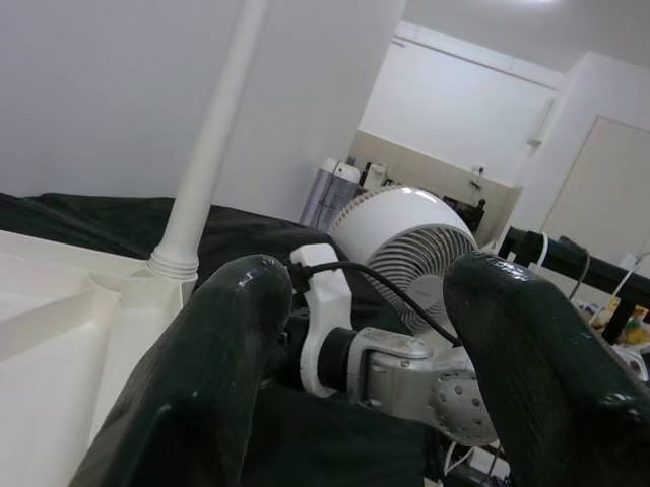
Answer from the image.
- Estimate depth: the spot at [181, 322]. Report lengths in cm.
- 6.8 cm, roughly.
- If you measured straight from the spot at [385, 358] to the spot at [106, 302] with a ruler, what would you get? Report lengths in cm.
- Best guess: 22.3 cm.
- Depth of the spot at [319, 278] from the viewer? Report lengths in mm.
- The spot at [319, 278] sits about 313 mm away.
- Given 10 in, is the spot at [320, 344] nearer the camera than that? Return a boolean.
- false
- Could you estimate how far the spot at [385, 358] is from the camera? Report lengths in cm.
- I'd estimate 29.3 cm.
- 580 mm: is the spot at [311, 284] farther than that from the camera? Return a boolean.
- false
